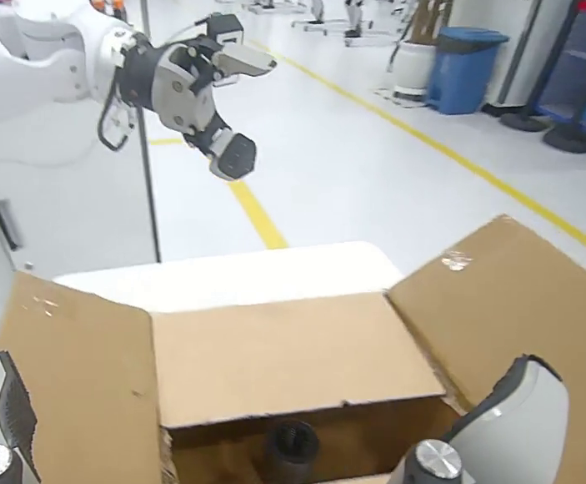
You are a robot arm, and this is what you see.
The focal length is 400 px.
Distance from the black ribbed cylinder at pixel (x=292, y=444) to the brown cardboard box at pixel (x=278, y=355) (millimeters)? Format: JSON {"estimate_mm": 125}
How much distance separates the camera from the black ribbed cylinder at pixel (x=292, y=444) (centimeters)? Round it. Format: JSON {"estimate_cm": 37}
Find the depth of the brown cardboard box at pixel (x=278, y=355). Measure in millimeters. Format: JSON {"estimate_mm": 304}
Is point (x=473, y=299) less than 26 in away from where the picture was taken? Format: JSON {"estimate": true}
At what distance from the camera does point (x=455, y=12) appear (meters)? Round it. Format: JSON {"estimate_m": 3.70}
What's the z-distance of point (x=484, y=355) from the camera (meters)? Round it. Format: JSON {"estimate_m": 0.31}
